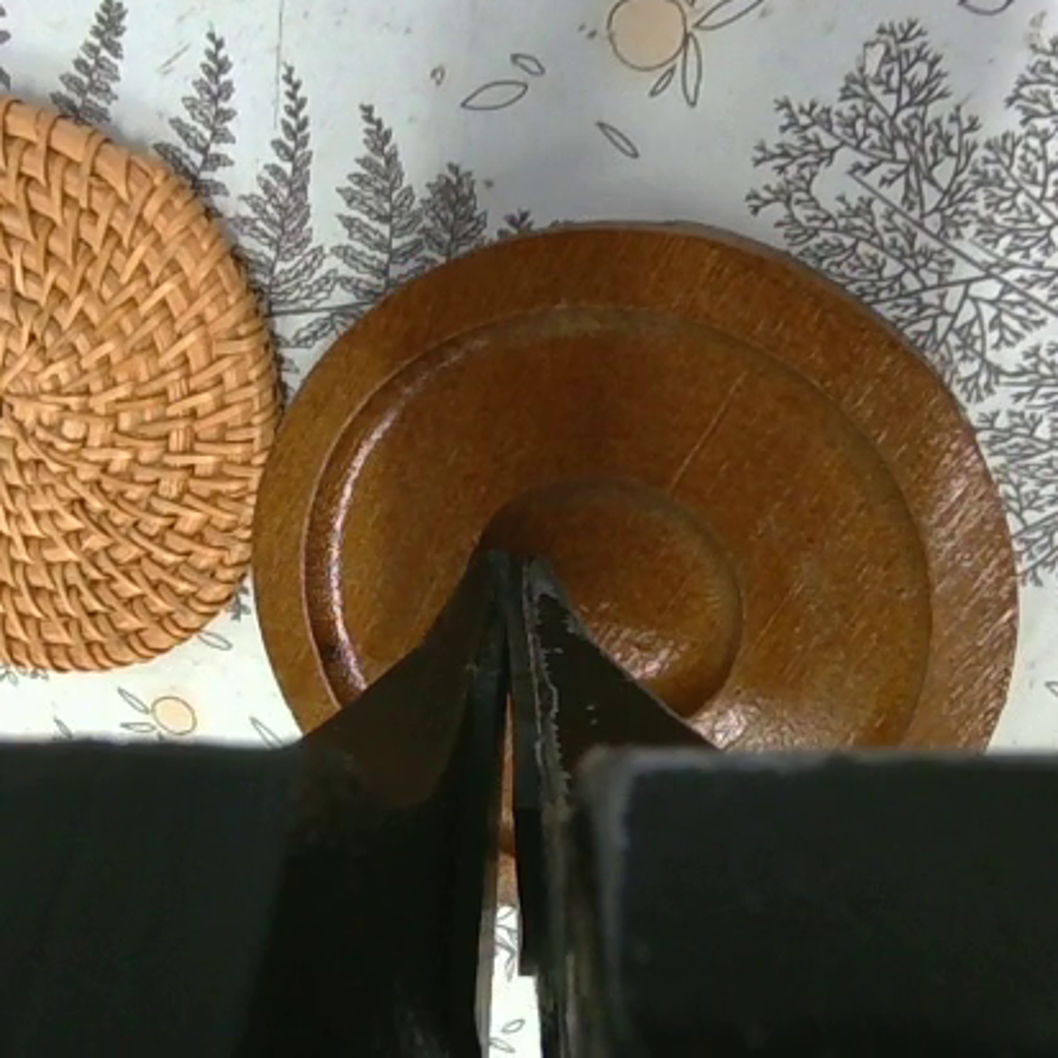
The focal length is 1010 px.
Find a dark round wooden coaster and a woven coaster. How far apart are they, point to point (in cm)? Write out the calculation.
Dark round wooden coaster: pixel (651, 406), depth ≈ 13.4 cm
Woven coaster: pixel (8, 339), depth ≈ 15.9 cm
Difference across the image ≈ 10.0 cm
Depth difference = 15.9 - 13.4 = 2.5 cm
Total distance = sqrt(difference across the image^2 + depth difference^2) = sqrt(10.0^2 + 2.5^2) = 10.3 cm
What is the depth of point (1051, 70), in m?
0.120
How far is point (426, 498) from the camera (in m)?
0.147
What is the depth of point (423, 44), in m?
0.137
